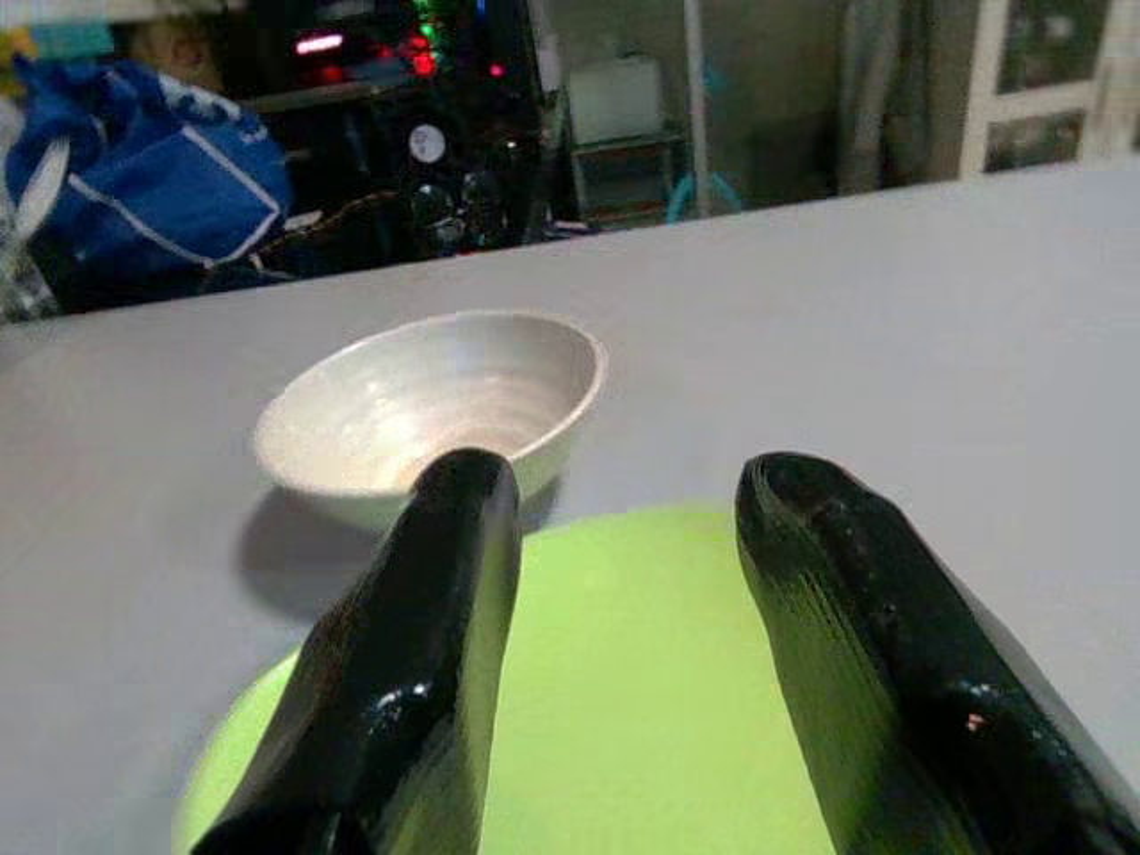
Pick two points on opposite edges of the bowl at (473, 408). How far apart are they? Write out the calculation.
True size ~ 15.2 cm
Opposite edges: (258, 460), (604, 377)
Size in the image = sqrt((604 - 258)**2 + (460 - 377)**2) = 356 px
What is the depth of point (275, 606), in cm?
30.0
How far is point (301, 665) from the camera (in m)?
0.065
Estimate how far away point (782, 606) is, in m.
0.086
